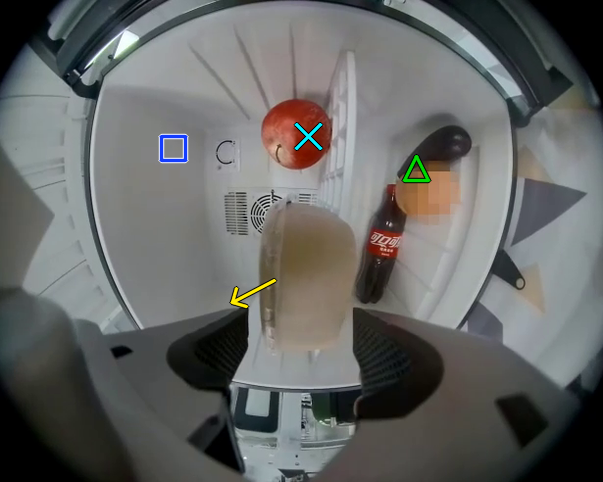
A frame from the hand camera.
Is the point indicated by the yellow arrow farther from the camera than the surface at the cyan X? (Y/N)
Y
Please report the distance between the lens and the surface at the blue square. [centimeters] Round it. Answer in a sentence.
Looking through the camera, the surface at the blue square is about 16 centimetres away.
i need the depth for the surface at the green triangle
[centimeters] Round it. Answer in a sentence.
From the viewpoint of this photo, the surface at the green triangle is 16 centimetres away.
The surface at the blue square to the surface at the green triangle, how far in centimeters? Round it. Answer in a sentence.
The surface at the blue square and the surface at the green triangle are 35 centimetres apart.
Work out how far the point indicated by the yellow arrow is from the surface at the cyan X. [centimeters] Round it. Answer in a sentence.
A straight line from the point indicated by the yellow arrow to the surface at the cyan X would be 32 centimetres long.
